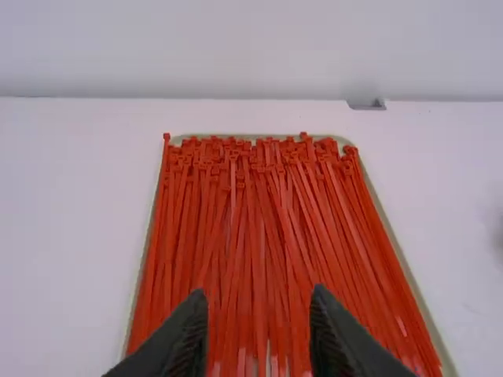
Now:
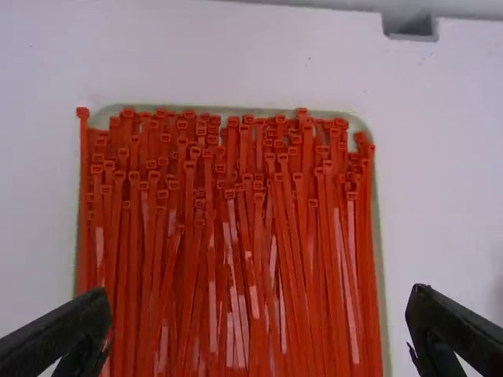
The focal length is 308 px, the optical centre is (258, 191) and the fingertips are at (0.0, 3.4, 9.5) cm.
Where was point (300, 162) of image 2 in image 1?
[307, 157]
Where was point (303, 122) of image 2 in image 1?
[305, 137]
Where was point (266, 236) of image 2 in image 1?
[289, 194]
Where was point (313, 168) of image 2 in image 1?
[317, 159]
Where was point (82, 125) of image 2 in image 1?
[165, 142]
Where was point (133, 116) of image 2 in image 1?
[196, 140]
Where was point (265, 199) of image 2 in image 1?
[286, 175]
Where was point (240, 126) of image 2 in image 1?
[264, 141]
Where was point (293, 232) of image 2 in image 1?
[308, 190]
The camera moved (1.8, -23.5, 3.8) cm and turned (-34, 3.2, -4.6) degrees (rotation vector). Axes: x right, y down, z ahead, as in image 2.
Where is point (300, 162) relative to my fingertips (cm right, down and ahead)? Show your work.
Match in image 1: (307, 157)
Lens distortion: small
Corrected for the turn = (307, 157) rotated by (34, -3.2, 4.6) degrees = (313, -63)
Disparity in y = -63 − 162 = -225 px
Pixels from centre = -63 − 191 = -254 px
Depth = (focal length × move down − pixels from centre × move ahead) / disparity = (308 × (-23.5) − (-254) × 3.8) / (-225) = (-7238 − (-965.2)) / (-225) = -6272.8 / (-225) = 27.9 cm
Right of the camera = (x − centre x) × depth / focal length = (300 − 258) × 27.9 / 308 = 3.8 cm
Down from the camera = (y − centre y) × depth / focal length = (162 − 191) × 27.9 / 308 = -2.6 cm
From the fingertips = (right, down, depth) − fingertips = (3.8, -2.6, 27.9) − (0.0, 3.4, 9.5) = (3.8, -6.0, 18.4) cm
Is that point where the fingertips would close? no
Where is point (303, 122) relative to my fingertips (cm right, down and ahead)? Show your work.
Match in image 1: (305, 137)
Lens distortion: small
Corrected for the turn = (305, 137) rotated by (34, -3.2, 4.6) degrees = (316, -98)
Disparity in y = -98 − 122 = -220 px
Pixels from centre = -98 − 191 = -289 px
Depth = (focal length × move down − pixels from centre × move ahead) / disparity = (308 × (-23.5) − (-289) × 3.8) / (-220) = (-7238 − (-1098.2)) / (-220) = -6139.8 / (-220) = 27.9 cm
Right of the camera = (x − centre x) × depth / focal length = (303 − 258) × 27.9 / 308 = 4.1 cm
Down from the camera = (y − centre y) × depth / focal length = (122 − 191) × 27.9 / 308 = -6.3 cm
From the fingertips = (right, down, depth) − fingertips = (4.1, -6.3, 27.9) − (0.0, 3.4, 9.5) = (4.1, -9.7, 18.4) cm
Is that point where the fingertips would close? no
